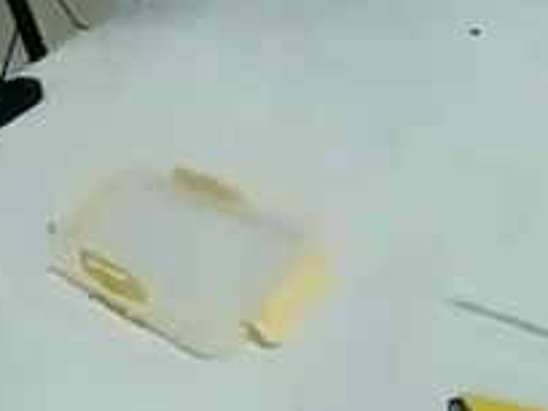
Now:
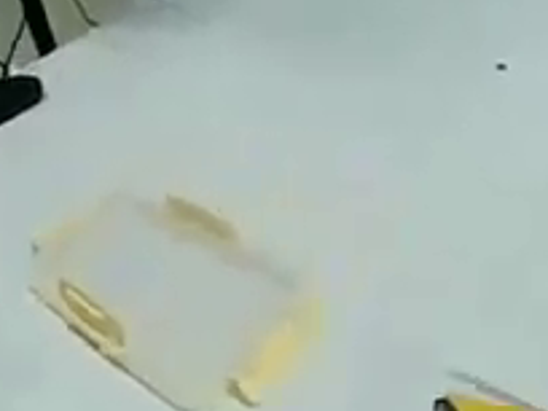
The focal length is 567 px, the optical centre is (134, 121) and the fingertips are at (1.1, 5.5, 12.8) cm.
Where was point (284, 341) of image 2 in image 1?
[296, 287]
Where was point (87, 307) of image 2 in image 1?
[109, 272]
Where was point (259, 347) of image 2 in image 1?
[272, 295]
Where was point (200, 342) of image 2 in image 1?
[216, 295]
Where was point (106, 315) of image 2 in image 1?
[128, 277]
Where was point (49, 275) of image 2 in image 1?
[69, 249]
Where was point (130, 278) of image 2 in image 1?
[147, 244]
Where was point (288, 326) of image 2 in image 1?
[299, 274]
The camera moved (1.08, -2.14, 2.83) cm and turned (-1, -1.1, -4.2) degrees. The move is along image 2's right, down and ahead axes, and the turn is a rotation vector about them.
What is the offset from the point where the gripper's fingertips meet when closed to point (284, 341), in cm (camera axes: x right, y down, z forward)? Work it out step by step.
In image 1: (296, 287)
Lens distortion: too large to triangulate
Depth by eye ≈ 28.4 cm
Right of the camera ≈ 8.2 cm
Down from the camera ≈ 11.9 cm
From the fingertips = (right, down, depth) - fingertips = (8.2, 11.9, 28.4) - (1.1, 5.5, 12.8) = (7.1, 6.4, 15.6) cm
Is that point where the fingertips would close? no
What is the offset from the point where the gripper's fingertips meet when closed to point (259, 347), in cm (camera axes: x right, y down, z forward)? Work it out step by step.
In image 1: (272, 295)
Lens distortion: too large to triangulate
Depth by eye ≈ 28.4 cm
Right of the camera ≈ 6.7 cm
Down from the camera ≈ 12.2 cm
From the fingertips = (right, down, depth) - fingertips = (6.7, 12.2, 28.4) - (1.1, 5.5, 12.8) = (5.6, 6.7, 15.6) cm
Is that point where the fingertips would close? no
